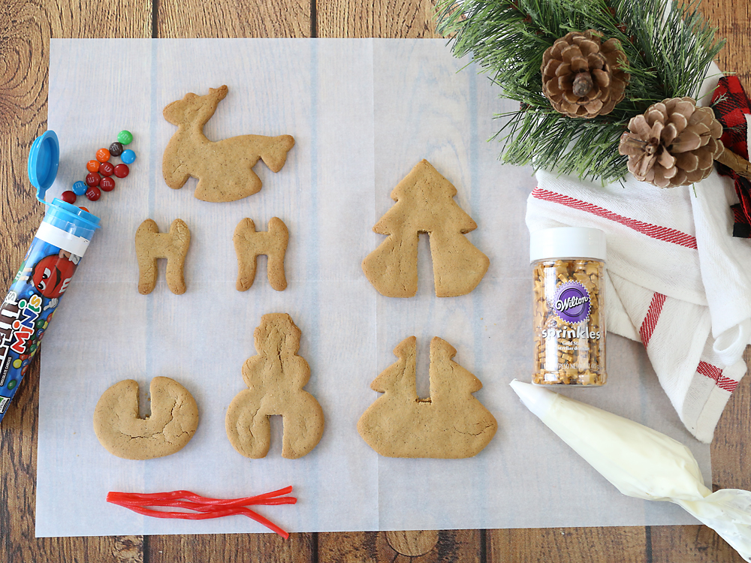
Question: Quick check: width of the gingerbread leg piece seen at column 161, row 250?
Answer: 3.3 centimeters.

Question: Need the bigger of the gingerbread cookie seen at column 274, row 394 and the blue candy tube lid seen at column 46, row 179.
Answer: The gingerbread cookie.

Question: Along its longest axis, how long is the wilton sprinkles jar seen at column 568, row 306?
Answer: 9.6 centimeters.

